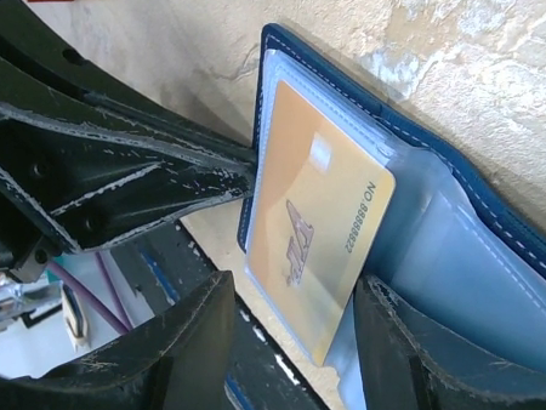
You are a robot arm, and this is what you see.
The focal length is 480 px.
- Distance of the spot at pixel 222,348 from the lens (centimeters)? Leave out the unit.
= 12.5
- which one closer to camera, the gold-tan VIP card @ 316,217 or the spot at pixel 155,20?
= gold-tan VIP card @ 316,217
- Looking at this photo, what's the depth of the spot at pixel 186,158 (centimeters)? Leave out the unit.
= 17.2
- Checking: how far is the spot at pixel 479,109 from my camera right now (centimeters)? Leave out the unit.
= 10.5
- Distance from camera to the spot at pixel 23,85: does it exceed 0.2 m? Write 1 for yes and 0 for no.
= 0
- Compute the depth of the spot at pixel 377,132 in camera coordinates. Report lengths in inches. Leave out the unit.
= 4.6
